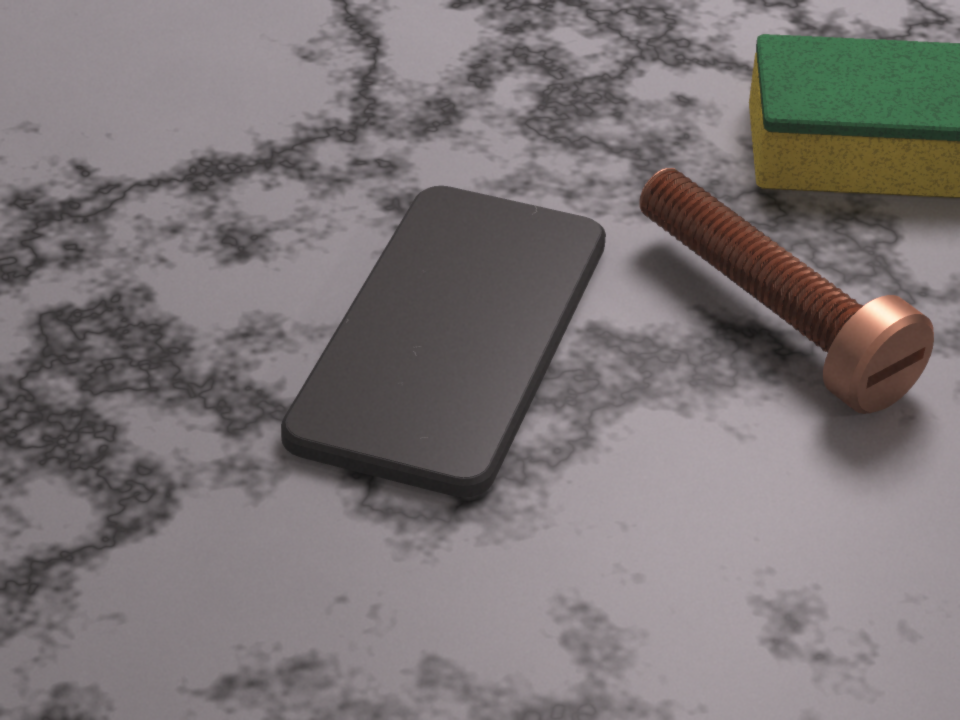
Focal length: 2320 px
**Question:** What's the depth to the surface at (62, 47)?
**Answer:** approx. 90.5 centimetres

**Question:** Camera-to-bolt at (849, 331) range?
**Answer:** approx. 73.6 centimetres

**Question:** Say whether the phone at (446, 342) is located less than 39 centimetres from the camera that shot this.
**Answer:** no

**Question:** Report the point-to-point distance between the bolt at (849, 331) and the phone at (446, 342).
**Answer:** approx. 13.1 centimetres

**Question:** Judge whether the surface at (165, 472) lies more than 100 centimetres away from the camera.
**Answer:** no

